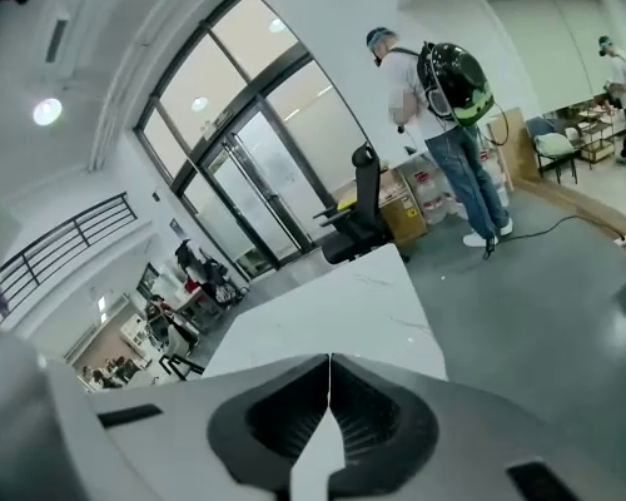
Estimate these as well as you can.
Operator: Which has the lower depth value, the spot at (374, 214) or the spot at (307, 326)?
Robot: The spot at (307, 326) is in front.
Operator: How far into the scene is the table at pixel (337, 302), counting from the camera? In centimeters, please.
Robot: Roughly 44.0 cm from the viewpoint.
Operator: dist the spot at (175, 237) to the spot at (432, 123)? In centimeters, please.
Robot: ~453.0 cm
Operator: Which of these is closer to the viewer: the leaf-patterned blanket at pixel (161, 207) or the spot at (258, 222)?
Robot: This photo doesn't show any leaf-patterned blanket.
